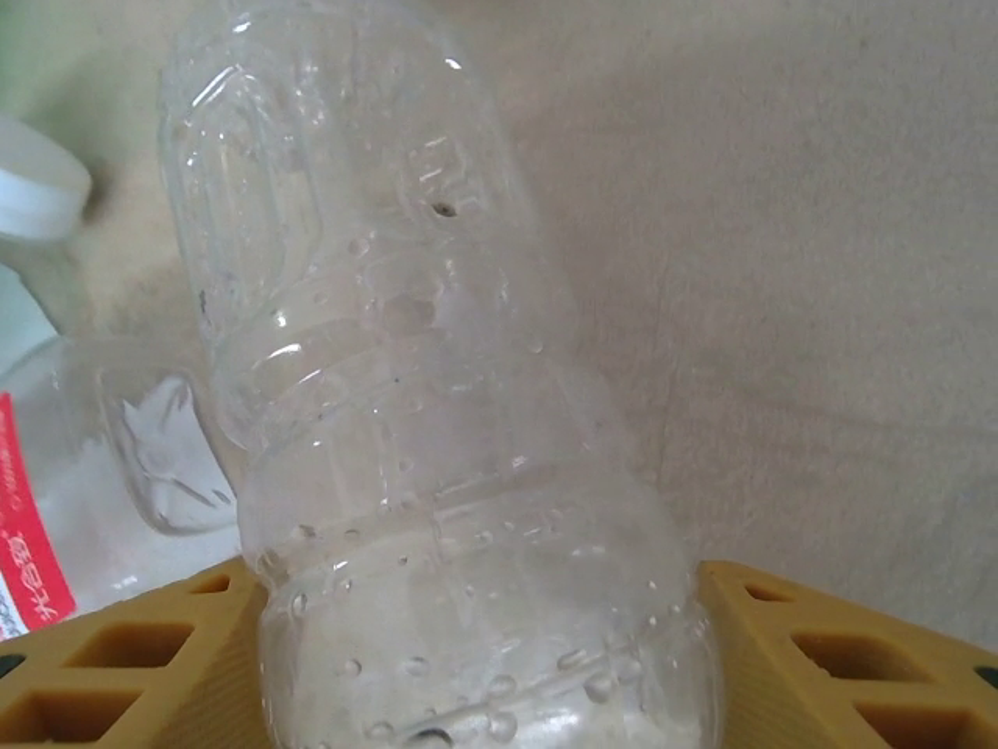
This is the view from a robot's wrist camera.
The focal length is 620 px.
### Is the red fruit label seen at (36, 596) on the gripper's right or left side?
For the red fruit label seen at (36, 596), it's left.

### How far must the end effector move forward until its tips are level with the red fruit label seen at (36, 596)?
Approx. 0.8 inches.

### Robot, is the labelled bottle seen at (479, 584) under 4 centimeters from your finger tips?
yes

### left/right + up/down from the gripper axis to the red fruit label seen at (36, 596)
In the end effector's frame, pointing the fingers straight at the red fruit label seen at (36, 596) calls for a shift of 3.8 inches to the left and 1.0 inches down.

